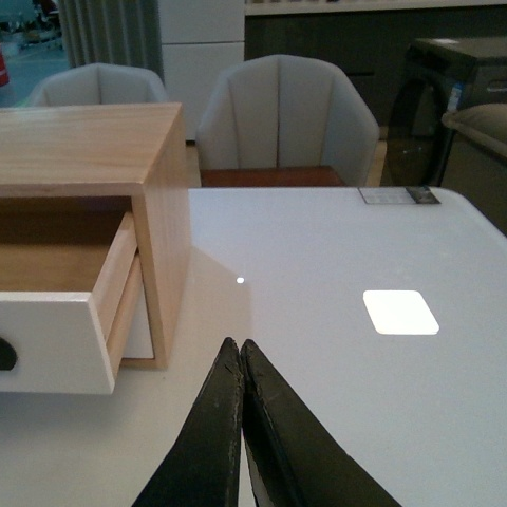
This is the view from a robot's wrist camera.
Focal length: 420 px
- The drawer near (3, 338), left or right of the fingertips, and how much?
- left 12.7 cm
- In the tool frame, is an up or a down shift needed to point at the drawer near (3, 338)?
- down
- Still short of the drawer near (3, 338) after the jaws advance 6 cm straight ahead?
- yes
